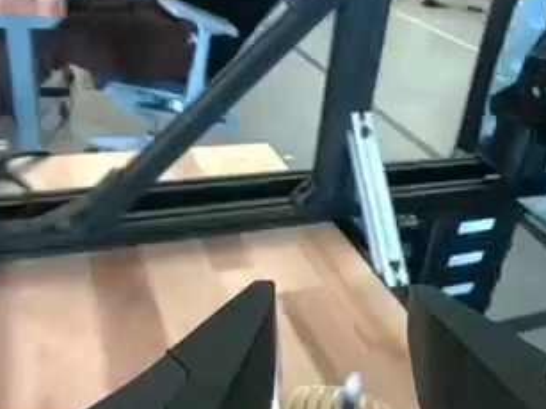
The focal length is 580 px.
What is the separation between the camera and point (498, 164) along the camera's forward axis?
0.627 m

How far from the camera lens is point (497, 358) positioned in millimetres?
74

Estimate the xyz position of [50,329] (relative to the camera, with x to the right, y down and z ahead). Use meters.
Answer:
(-0.150, 0.085, 0.395)

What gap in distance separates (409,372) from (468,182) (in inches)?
10.93

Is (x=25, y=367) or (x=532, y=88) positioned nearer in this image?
(x=25, y=367)

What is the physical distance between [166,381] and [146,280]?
39.7 cm

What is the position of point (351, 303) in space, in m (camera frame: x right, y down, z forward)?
(0.061, 0.077, 0.445)

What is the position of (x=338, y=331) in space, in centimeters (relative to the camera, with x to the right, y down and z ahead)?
(4.8, 9.3, 41.7)

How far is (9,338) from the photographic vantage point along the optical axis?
38.6cm

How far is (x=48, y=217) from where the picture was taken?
465mm

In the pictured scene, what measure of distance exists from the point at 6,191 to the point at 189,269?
0.178 meters

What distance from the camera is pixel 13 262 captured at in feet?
1.498

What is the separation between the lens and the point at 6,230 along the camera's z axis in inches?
17.75

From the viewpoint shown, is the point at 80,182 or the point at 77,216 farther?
the point at 80,182

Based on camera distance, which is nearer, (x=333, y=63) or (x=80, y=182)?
(x=333, y=63)

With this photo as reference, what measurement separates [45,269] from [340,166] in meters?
0.259

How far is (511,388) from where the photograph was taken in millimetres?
66

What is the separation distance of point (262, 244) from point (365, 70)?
17.2cm

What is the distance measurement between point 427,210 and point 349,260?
0.423 ft

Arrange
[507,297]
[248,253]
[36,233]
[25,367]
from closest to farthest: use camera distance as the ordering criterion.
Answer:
[25,367]
[36,233]
[248,253]
[507,297]

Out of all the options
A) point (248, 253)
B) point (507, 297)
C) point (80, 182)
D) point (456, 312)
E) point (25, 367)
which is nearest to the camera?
point (456, 312)

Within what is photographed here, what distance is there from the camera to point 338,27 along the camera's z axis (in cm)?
45.6

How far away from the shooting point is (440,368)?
0.087 meters
